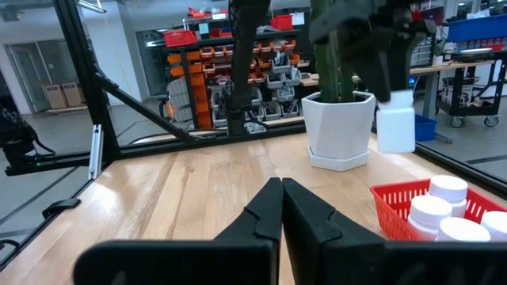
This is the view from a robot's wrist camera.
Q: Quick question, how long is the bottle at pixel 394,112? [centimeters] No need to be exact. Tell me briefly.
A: Looks like 7 centimetres.
